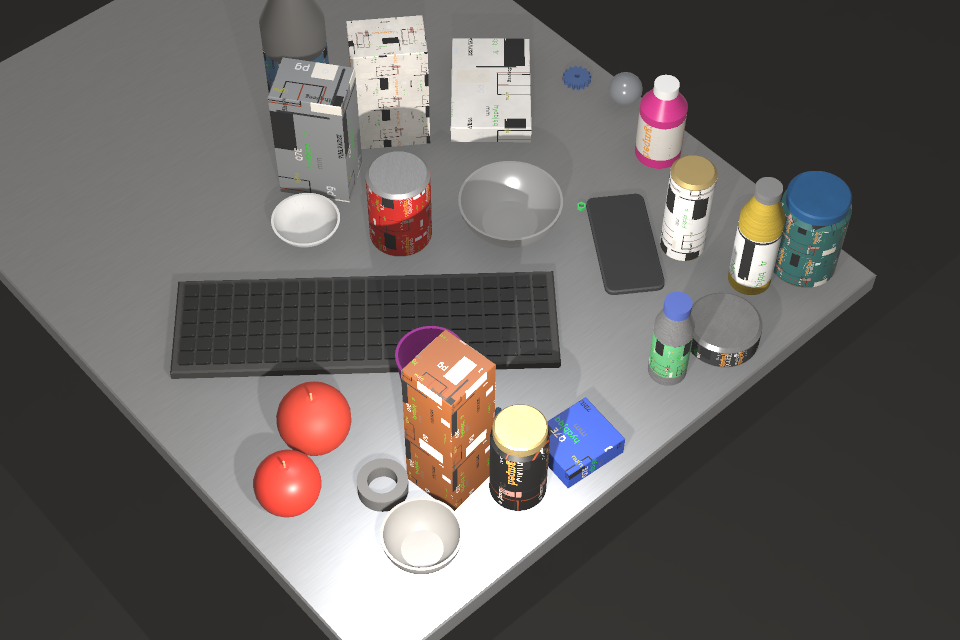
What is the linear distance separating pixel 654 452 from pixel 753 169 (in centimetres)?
154.5

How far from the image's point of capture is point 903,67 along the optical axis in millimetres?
3388

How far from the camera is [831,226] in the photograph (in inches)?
71.82

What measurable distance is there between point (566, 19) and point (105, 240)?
173.0cm

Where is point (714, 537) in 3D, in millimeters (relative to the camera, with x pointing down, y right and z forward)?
(361, 389, 2727)

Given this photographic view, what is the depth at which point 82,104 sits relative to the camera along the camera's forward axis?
208.1 centimetres

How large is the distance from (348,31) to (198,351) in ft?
1.381

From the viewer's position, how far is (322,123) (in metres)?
1.881

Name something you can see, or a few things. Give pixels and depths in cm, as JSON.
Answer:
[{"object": "can", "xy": [725, 330], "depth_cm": 183.0}, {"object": "box", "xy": [390, 80], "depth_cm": 194.8}]

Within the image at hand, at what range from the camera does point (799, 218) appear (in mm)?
1824

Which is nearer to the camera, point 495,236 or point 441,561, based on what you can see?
point 441,561

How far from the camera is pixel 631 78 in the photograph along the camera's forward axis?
205.5 centimetres

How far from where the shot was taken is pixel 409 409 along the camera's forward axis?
5.371 feet

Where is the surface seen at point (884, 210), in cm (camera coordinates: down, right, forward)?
(-21.0, 77.7, 315.6)

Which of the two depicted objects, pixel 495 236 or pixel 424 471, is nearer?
pixel 424 471

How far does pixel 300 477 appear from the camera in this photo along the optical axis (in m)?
1.684

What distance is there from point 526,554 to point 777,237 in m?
0.457

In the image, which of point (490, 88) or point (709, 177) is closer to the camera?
point (709, 177)
